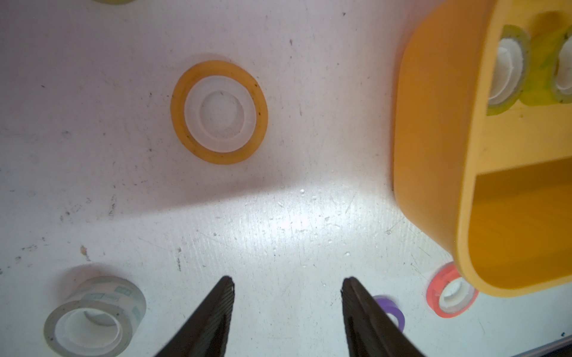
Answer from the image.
(1) Which side of the gripper, from the camera's view, would an incorrect description put the purple roll @ (396, 311) on, left or right?
Solution: left
(2) Of the gripper's left or right sides in the wrist camera view, which one lacks the purple roll @ (396, 311)?
Solution: left
